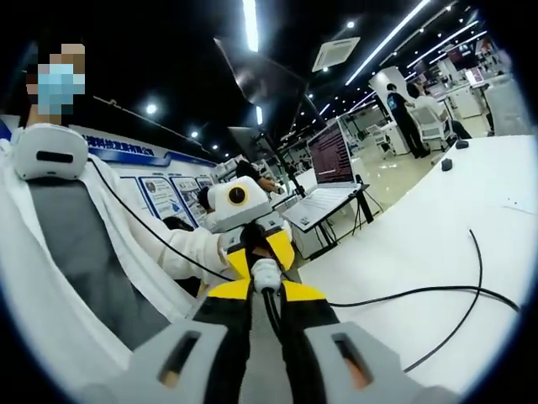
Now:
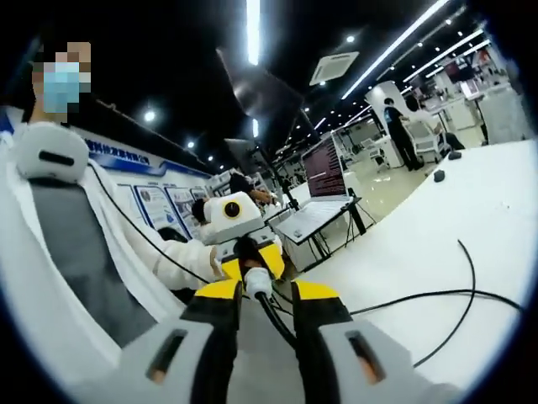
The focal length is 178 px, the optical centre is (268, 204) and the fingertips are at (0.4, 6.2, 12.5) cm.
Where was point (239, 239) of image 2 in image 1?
[246, 226]
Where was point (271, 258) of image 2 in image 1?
[280, 247]
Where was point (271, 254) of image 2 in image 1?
[279, 242]
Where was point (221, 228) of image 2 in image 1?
[227, 215]
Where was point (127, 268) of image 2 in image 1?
[131, 261]
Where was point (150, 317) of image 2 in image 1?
[155, 311]
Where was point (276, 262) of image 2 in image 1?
[284, 250]
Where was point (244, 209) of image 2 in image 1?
[249, 194]
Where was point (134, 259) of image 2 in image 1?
[139, 252]
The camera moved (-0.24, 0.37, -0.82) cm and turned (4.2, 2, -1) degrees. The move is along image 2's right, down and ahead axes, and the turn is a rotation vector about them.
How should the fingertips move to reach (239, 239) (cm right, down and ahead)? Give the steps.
Same point in image 1: (246, 226)
Lens distortion: small
With the camera's turn undone = (246, 226) rotated by (-4.2, -2, 1) degrees = (239, 239)
Disparity in x = 239 - 239 = 0 px, too small to triangulate
Depth ≈ 25.8 cm
Right of the camera ≈ -4.3 cm
Down from the camera ≈ 5.2 cm
Offset = (right, down, depth) - fingertips = (-4.3, 5.2, 25.8) - (0.4, 6.2, 12.5) = (-4.7, -1.0, 13.3) cm
Between the fingers? no
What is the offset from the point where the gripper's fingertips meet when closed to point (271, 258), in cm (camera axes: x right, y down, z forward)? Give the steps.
Same point in image 1: (280, 247)
Lens distortion: small
With the camera's turn undone = (280, 247) rotated by (-4.2, -2, 1) degrees = (273, 261)
Disparity in y = 261 - 258 = 3 px, too small to triangulate
Depth ≈ 16.8 cm
Right of the camera ≈ 0.3 cm
Down from the camera ≈ 5.3 cm
Offset = (right, down, depth) - fingertips = (0.3, 5.3, 16.8) - (0.4, 6.2, 12.5) = (-0.1, -0.9, 4.3) cm
Between the fingers? no
